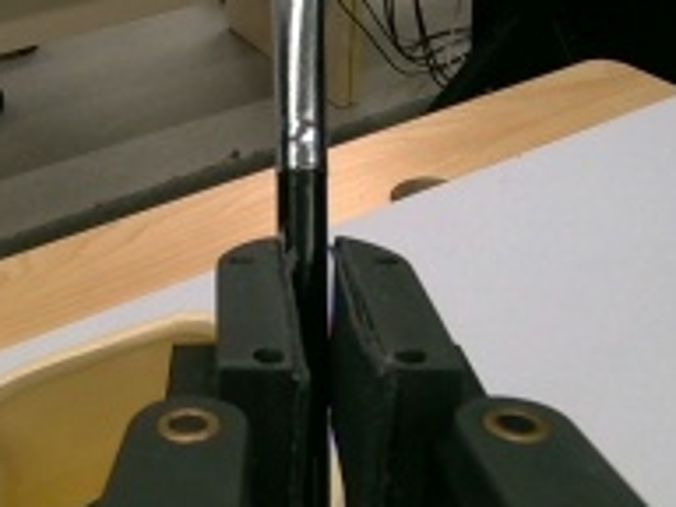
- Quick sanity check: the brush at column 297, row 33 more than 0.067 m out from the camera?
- Yes
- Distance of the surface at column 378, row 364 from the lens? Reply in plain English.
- The surface at column 378, row 364 appears at a camera distance of 0.08 m.
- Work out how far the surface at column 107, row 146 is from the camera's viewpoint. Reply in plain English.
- By my estimate, the surface at column 107, row 146 is 1.68 m from the camera.
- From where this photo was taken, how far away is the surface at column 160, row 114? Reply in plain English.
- Measured from the camera, the surface at column 160, row 114 is 1.80 m away.
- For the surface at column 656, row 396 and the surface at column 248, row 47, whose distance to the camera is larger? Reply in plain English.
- From the camera's viewpoint, the farther of the surface at column 656, row 396 and the surface at column 248, row 47 is the surface at column 248, row 47.
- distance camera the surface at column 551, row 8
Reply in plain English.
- By my estimate, the surface at column 551, row 8 is 1.48 m from the camera.
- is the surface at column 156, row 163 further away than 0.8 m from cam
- Yes
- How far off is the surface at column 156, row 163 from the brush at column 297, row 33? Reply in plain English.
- A string stretched from the brush at column 297, row 33 to the surface at column 156, row 163 would measure 1.58 m.
